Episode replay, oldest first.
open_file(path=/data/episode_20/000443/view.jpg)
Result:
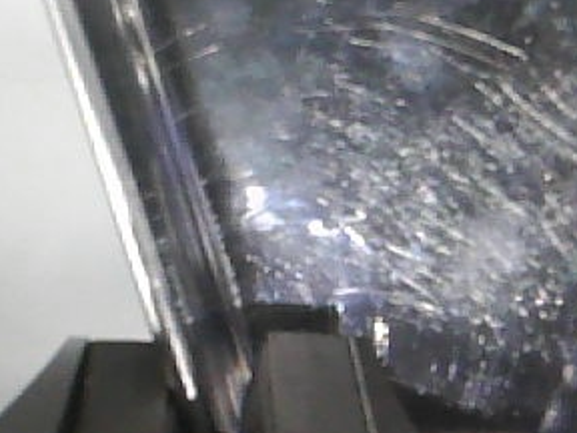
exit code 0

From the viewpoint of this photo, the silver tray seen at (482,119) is 0.156 m away.
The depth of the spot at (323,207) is 0.153 m.
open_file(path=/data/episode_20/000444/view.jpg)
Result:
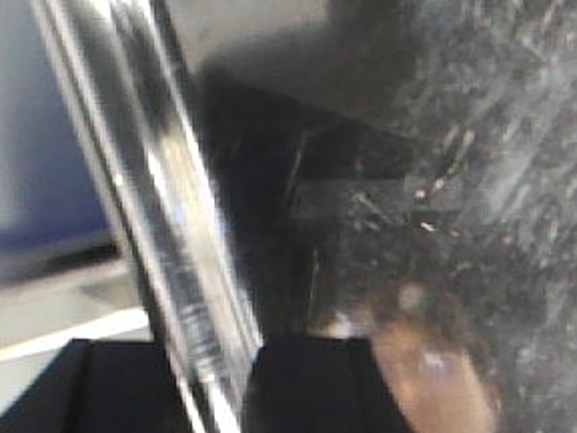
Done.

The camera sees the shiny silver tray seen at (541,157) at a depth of 0.171 m.
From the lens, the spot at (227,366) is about 0.165 m away.
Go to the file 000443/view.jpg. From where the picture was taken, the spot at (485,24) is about 0.156 m away.
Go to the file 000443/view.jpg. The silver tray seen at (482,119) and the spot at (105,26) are 0.060 m apart.
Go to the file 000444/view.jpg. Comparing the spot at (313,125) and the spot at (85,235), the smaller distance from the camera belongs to the spot at (313,125).
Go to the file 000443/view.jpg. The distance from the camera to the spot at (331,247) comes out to 0.152 m.
